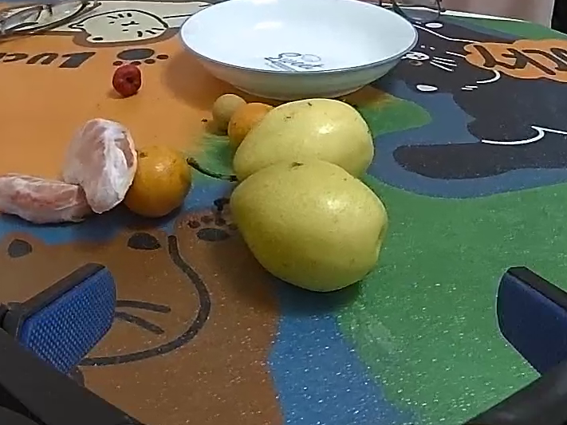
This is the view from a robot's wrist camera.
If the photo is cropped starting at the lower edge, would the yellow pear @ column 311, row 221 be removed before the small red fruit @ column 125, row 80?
Yes.
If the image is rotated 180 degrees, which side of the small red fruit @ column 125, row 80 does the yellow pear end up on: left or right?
Left.
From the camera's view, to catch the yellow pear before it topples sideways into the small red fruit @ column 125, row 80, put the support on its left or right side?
Left.
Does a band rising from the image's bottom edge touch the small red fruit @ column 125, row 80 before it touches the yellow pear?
No.
